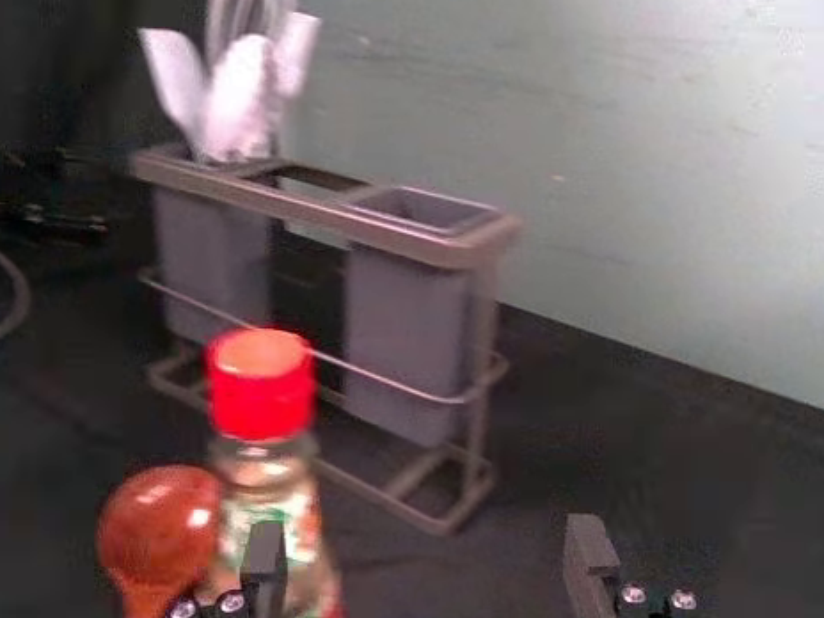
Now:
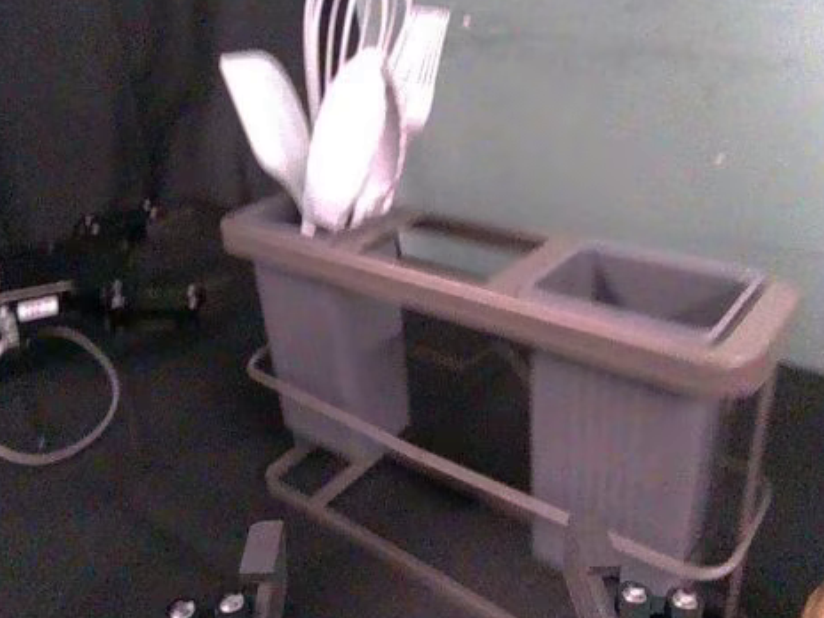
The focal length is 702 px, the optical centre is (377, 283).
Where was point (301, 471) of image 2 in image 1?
[177, 372]
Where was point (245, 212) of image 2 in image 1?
[150, 150]
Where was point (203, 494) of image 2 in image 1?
[93, 382]
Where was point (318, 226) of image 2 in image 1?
[208, 162]
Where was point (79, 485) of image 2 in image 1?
out of view
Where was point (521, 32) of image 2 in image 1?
[409, 55]
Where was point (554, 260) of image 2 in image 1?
[372, 191]
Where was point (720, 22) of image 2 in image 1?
[564, 66]
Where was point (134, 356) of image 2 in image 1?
[37, 282]
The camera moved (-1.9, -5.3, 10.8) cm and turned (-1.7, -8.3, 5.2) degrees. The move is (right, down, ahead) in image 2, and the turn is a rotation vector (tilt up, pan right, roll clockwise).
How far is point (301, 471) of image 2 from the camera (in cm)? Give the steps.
In image 1: (177, 372)
Lens distortion: small
Without the rotation = (177, 372) rotated by (1.7, 8.3, -5.2) degrees = (291, 361)
Parallax in y = 361 - 471 = -110 px
Pixels from centre = 361 - 283 = 78 px
Depth = (focal length * move down - pixels from centre * move ahead) / parallax = (702 * (-5.3) - 78 * 10.8) / (-110) = (-3720.6 - 842.4) / (-110) = -4563 / (-110) = 41.5 cm
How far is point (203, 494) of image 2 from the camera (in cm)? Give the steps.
In image 1: (93, 382)
Lens distortion: small
Without the rotation = (93, 382) rotated by (1.7, 8.3, -5.2) degrees = (215, 376)
Parallax in y = 376 - 494 = -118 px
Pixels from centre = 376 - 283 = 93 px
Depth = (focal length * move down - pixels from centre * move ahead) / parallax = (702 * (-5.3) - 93 * 10.8) / (-118) = (-3720.6 - 1004.4) / (-118) = -4725 / (-118) = 40.0 cm
